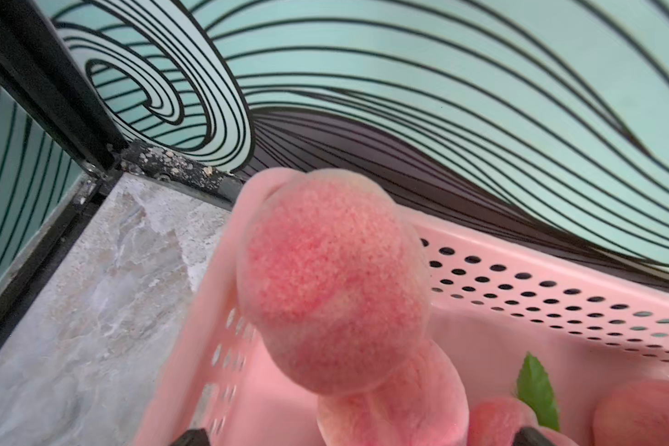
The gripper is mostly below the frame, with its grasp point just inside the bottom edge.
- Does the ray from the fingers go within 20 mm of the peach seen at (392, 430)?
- no
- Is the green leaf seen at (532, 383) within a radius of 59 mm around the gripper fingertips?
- no
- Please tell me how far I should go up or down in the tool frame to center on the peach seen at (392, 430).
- down by 1.1 in
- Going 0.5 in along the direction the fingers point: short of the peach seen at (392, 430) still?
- yes
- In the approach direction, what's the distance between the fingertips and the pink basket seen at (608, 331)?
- approximately 3.9 in
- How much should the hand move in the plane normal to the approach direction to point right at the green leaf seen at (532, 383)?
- right by 3.9 in; down by 1.8 in
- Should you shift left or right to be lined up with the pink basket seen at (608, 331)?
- right
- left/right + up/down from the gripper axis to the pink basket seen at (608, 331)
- right by 6.5 in; down by 1.5 in
